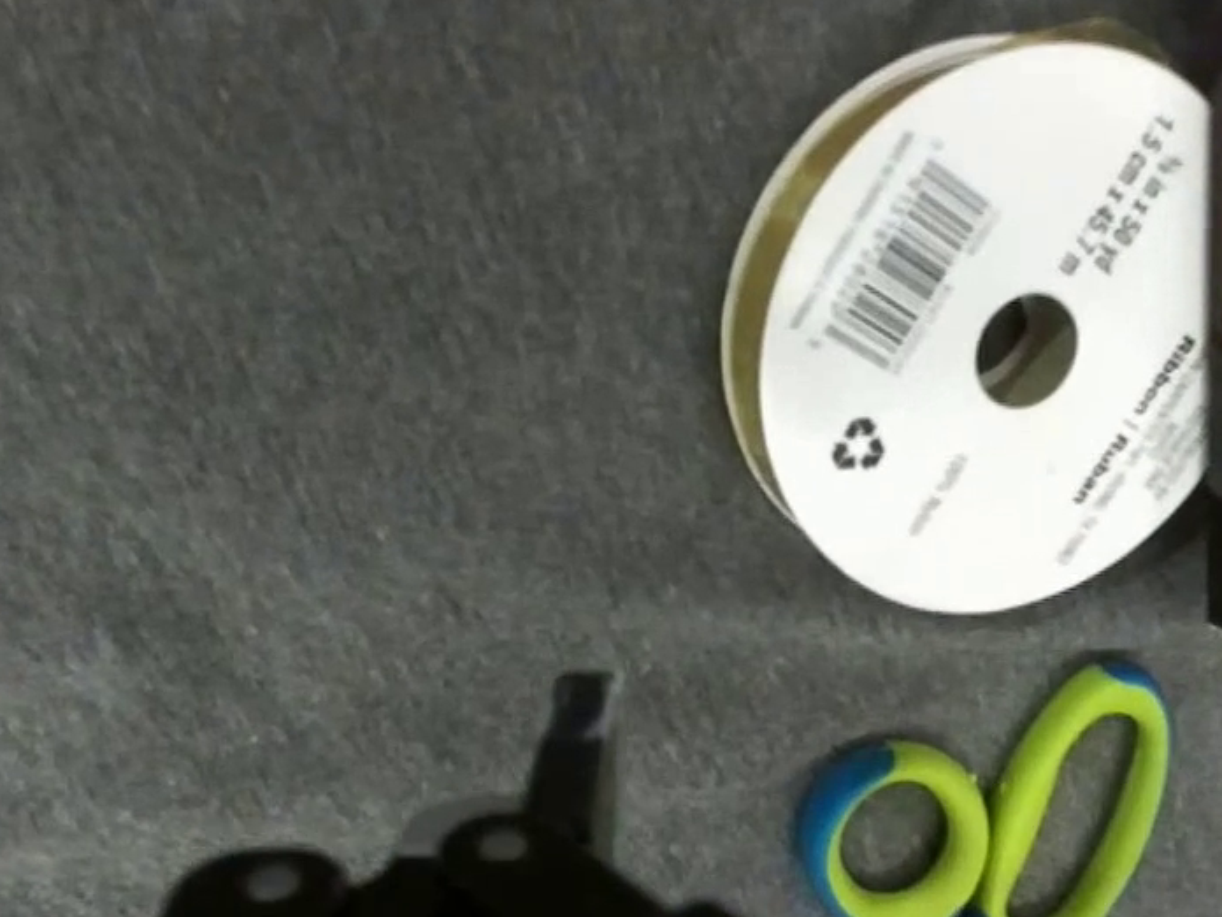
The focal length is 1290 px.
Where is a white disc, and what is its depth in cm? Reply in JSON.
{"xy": [1015, 190], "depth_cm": 21.3}
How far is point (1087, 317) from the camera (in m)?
0.226
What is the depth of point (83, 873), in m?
0.240
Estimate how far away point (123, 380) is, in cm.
20.6
